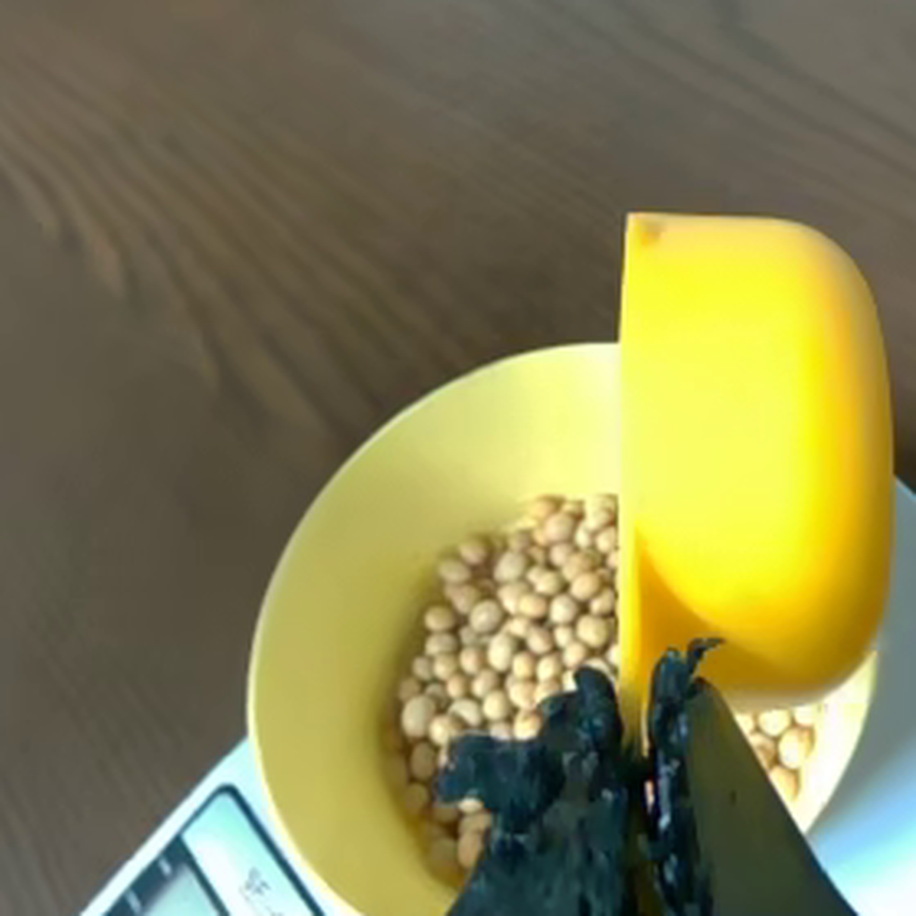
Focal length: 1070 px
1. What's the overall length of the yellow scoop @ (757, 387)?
Maybe 5.5cm.
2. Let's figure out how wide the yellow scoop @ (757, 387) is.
The yellow scoop @ (757, 387): about 2.9cm.
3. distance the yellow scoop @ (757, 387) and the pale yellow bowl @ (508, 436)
approx 13.4cm
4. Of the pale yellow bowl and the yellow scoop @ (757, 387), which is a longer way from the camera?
I'd go with the pale yellow bowl.
